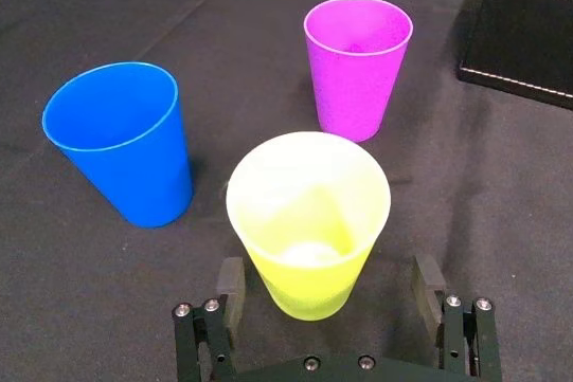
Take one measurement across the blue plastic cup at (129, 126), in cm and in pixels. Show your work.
True size ≈ 8.8 cm
Edge pixels: (79, 75), (191, 190)
Size in the image = √((191 − 79)² + (190 − 75)²) = 161 px
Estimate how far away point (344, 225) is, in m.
0.209
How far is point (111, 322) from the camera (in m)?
0.210
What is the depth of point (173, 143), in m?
0.211
